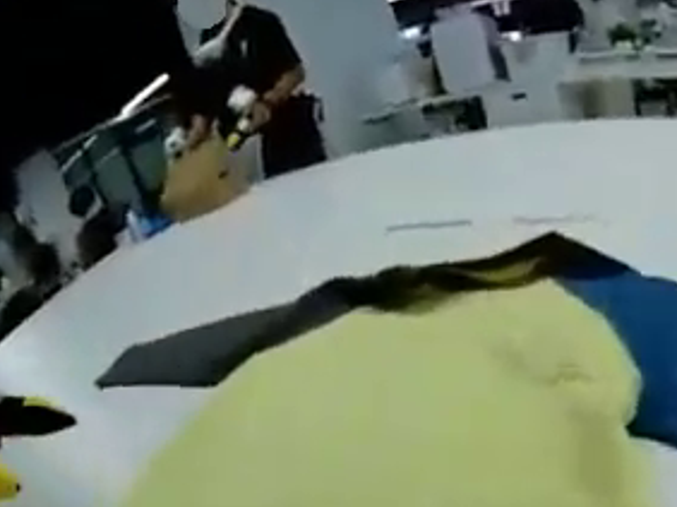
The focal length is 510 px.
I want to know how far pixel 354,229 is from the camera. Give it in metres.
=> ~0.709 metres
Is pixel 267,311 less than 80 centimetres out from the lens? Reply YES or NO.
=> YES
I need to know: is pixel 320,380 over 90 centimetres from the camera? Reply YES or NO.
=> NO
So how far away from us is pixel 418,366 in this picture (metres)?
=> ~0.333 metres
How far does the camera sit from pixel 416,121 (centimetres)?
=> ~333.5 centimetres
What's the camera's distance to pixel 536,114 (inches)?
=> ~89.7 inches
